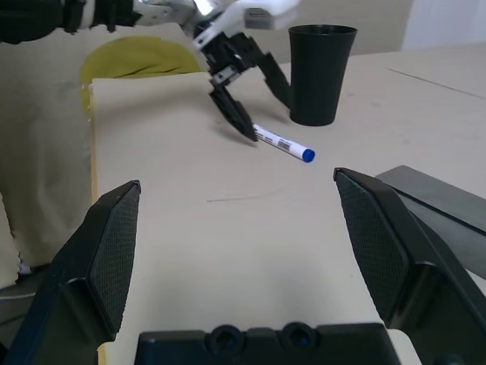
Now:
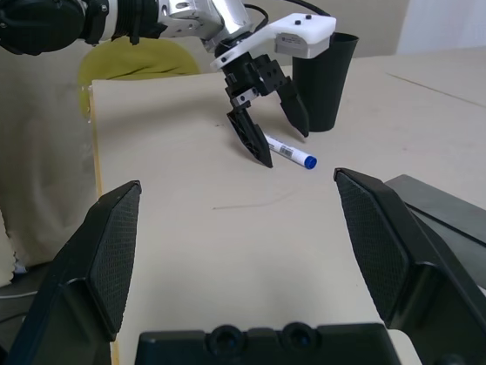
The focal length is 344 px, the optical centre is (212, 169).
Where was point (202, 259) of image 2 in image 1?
[195, 250]
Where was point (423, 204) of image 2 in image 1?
[422, 193]
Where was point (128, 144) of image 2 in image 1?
[126, 139]
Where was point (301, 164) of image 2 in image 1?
[299, 157]
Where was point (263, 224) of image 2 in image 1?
[258, 215]
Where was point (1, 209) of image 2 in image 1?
[5, 210]
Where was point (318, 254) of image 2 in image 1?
[313, 245]
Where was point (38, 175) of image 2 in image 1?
[42, 176]
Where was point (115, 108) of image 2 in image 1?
[114, 105]
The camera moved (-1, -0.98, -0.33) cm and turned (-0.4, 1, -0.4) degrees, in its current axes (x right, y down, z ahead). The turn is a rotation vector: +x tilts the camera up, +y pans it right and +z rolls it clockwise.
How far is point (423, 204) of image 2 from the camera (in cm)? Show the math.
Match in image 1: (422, 193)
Lens distortion: small
Corrected for the turn = (422, 193) rotated by (0.4, -1, 0.4) degrees = (414, 192)
Parallax in y = 192 - 204 = -12 px
Pixels from centre = 192 - 169 = 23 px
Depth = (focal length × move down - pixels from centre × move ahead) / parallax = (344 × (-0.98) - 23 × (-0.33)) / (-12) = (-337.12 - (-7.59)) / (-12) = -329.53 / (-12) = 27.5 cm
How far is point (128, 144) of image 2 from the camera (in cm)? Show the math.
Match in image 1: (126, 139)
Lens distortion: small
Corrected for the turn = (126, 139) rotated by (0.4, -1, 0.4) degrees = (120, 136)
Parallax in x = 120 - 128 = -8 px, too small to triangulate
Depth by eye ≈ 44.2 cm
